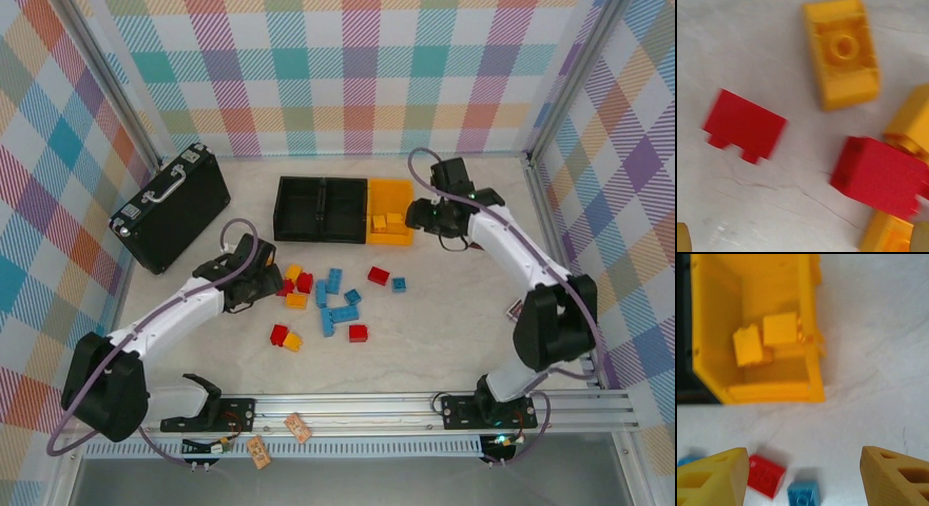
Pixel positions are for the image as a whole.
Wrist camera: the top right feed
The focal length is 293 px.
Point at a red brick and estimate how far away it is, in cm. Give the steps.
Pixel: (880, 175)
Opposite edges: (838, 157), (920, 194)
Span in pixels = sqrt((920 - 838)**2 + (194 - 157)**2) = 90 px
True span ~ 4.8 cm
Distance = focal length * true span / span in pixels = 293 * 4.8 / 90 = 15.6 cm
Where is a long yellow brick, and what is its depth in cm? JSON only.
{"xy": [843, 51], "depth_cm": 16.1}
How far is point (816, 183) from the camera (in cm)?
17.5
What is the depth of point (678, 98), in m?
0.164
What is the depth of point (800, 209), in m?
0.174
